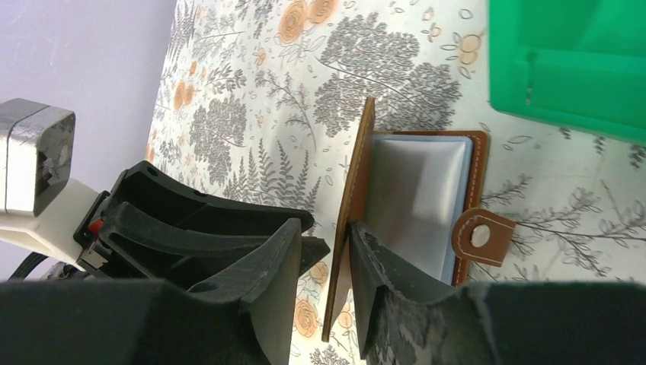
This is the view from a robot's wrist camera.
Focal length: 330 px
Give the along-axis distance from the fingertip plane to the green plastic bin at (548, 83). [metres]
Answer: 0.017m
How far is it from the fingertips to the card holder at (416, 171)?
Options: 0.136m | 0.020m | 0.072m | 0.038m
Answer: 0.072m
does the gripper's pointing line pass within 0.05m of the green plastic bin
Options: No | Yes
Answer: No
